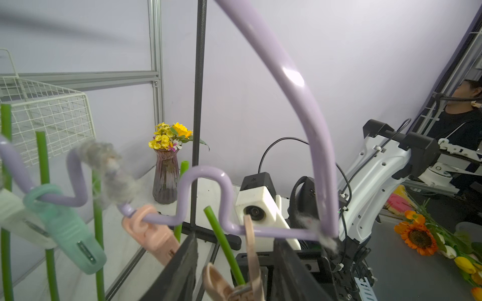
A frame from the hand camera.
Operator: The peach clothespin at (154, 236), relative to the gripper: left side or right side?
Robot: Left.
